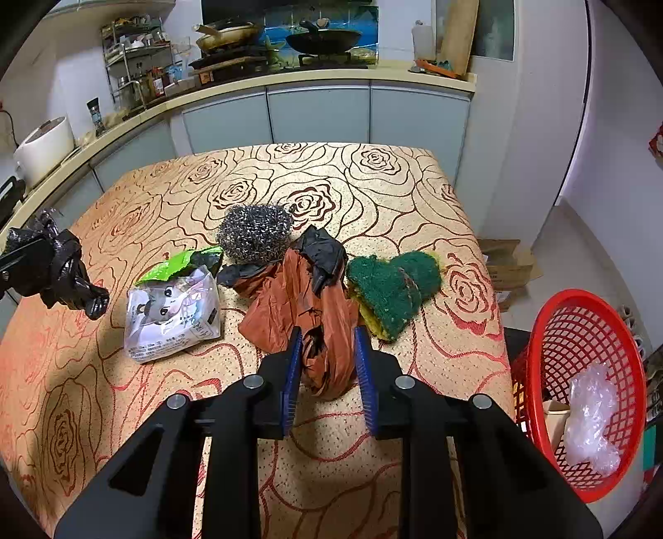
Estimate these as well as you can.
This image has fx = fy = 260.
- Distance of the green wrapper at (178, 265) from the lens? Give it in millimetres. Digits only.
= 155
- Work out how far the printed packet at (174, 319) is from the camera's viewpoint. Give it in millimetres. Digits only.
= 136
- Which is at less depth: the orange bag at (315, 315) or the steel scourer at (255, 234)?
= orange bag
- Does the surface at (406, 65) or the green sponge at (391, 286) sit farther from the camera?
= surface at (406, 65)
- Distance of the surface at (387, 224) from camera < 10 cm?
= no
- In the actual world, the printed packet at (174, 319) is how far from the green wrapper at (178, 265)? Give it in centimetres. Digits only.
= 4.0
